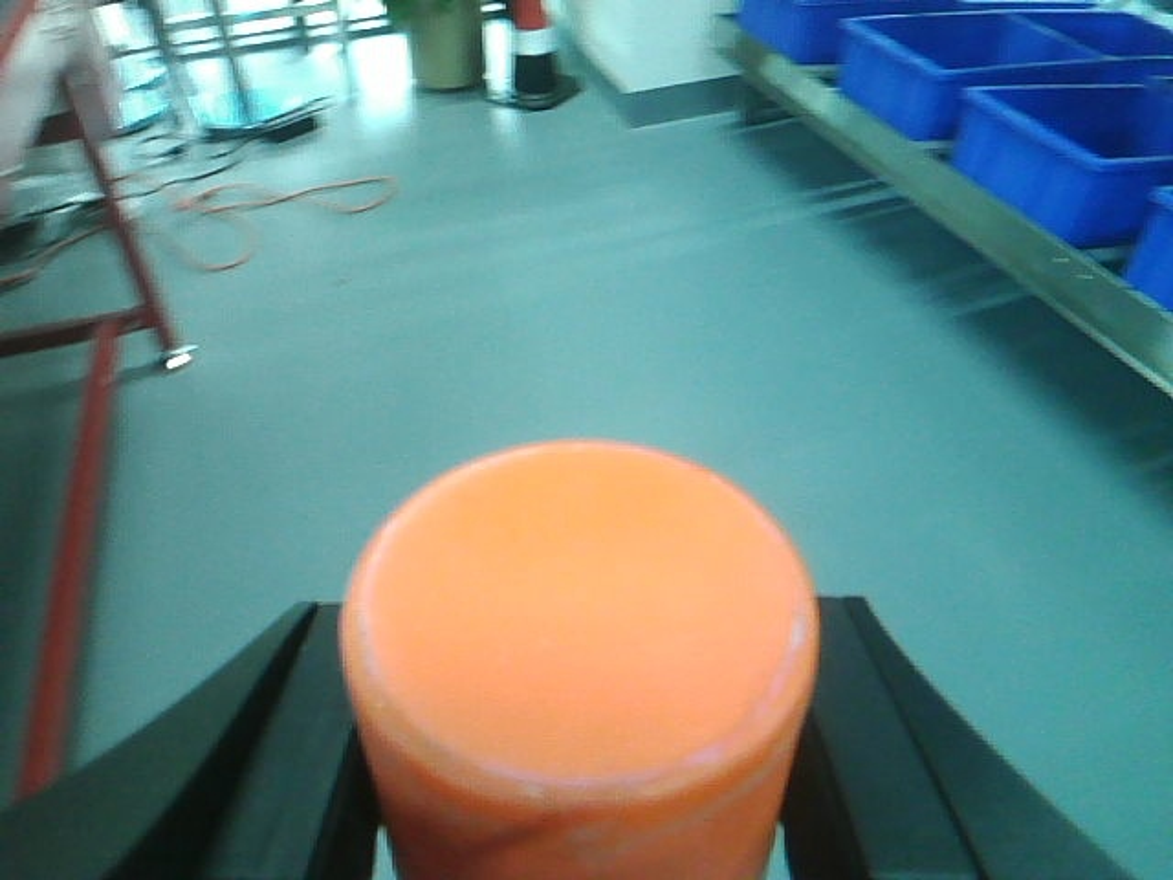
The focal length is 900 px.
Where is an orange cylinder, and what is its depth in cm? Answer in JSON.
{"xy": [576, 604], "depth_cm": 10.0}
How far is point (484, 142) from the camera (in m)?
2.602
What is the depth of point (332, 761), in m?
0.098
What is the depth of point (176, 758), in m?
0.089
